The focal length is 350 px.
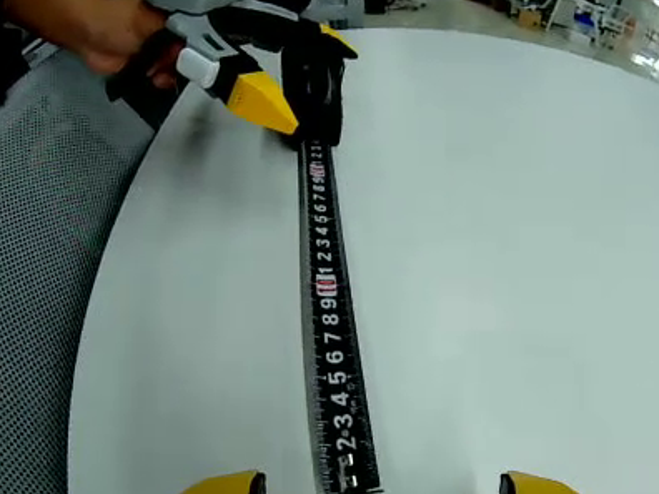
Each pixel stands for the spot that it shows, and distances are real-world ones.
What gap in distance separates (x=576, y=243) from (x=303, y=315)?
0.599 feet

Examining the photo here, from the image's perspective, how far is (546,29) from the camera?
3.027 meters

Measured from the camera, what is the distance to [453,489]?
11.9cm

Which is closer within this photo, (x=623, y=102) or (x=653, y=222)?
(x=653, y=222)

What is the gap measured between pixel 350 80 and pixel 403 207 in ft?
0.663

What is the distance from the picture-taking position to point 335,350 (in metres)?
0.159

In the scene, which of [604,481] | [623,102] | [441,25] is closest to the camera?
[604,481]

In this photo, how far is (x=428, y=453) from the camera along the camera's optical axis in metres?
0.131

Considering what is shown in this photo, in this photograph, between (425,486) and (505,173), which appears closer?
(425,486)

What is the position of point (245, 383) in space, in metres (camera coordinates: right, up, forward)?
(-0.043, -0.065, 0.161)

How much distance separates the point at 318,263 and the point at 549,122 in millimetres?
278

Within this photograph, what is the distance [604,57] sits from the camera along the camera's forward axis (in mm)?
2659

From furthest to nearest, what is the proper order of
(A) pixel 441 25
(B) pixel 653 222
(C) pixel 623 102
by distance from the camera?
(A) pixel 441 25
(C) pixel 623 102
(B) pixel 653 222

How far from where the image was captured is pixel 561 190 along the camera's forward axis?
226 millimetres

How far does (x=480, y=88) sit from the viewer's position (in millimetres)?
328

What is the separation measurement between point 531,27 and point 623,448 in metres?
4.551

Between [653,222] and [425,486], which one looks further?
[653,222]

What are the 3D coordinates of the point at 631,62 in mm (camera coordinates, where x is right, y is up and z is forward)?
(3505, 2550, 2709)

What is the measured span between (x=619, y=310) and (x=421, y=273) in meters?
0.131

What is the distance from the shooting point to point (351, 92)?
12.96 inches

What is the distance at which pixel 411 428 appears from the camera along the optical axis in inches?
5.47

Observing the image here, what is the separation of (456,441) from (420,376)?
0.036 metres

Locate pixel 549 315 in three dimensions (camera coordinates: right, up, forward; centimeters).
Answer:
(12.2, -3.5, 16.5)
